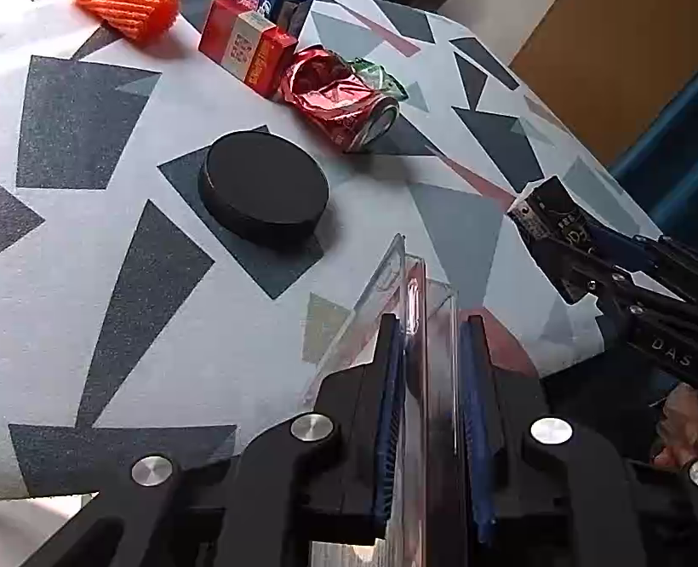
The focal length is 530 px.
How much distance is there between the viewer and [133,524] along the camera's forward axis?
0.223 feet

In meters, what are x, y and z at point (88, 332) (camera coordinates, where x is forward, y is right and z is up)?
(0.259, -0.141, -0.031)

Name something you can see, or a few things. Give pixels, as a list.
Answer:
- clear plastic package (424, 446)

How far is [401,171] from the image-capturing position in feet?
1.508

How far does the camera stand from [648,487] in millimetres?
70

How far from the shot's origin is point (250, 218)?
0.331m

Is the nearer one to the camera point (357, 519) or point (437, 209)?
point (357, 519)

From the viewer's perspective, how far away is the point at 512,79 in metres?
0.728

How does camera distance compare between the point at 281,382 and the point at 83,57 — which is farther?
the point at 83,57

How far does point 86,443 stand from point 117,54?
32.4 cm

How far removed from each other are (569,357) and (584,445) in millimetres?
365

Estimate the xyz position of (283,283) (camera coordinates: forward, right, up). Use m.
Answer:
(0.335, -0.042, -0.001)

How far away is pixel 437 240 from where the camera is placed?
0.422 metres

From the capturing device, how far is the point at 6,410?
0.214m

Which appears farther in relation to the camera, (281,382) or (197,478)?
(281,382)

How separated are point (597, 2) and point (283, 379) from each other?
2.719 ft

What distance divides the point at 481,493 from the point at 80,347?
240mm

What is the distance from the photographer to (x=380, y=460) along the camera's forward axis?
0.277ft
